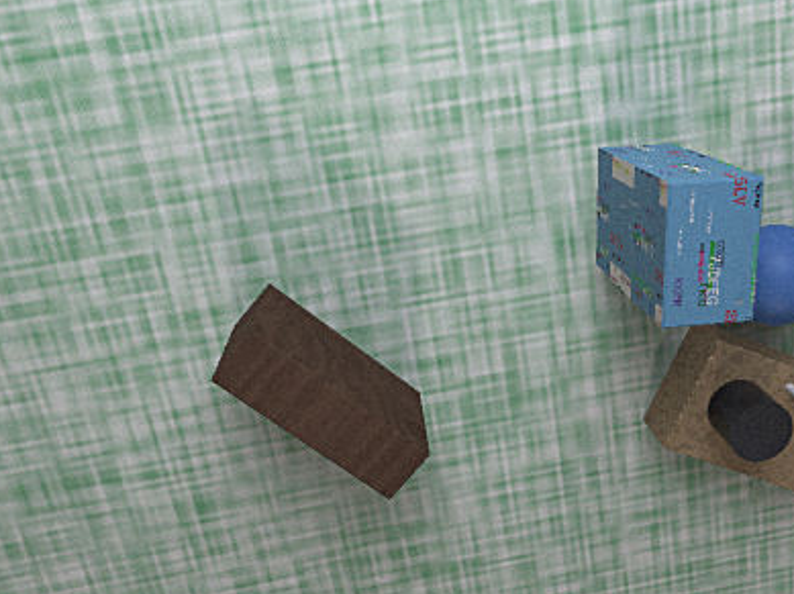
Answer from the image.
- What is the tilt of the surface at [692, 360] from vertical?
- 0 degrees
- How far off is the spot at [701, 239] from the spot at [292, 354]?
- 14.8 centimetres
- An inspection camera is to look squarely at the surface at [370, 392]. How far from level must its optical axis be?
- 0 degrees
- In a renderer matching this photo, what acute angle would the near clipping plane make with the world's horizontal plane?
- 18 degrees
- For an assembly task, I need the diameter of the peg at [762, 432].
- 2.7 centimetres
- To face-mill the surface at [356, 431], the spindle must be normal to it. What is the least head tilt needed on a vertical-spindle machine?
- 0 degrees
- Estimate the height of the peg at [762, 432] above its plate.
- 2.3 centimetres
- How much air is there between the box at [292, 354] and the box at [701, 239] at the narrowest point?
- 9.7 centimetres
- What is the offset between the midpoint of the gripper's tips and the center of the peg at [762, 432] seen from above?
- 16.2 centimetres
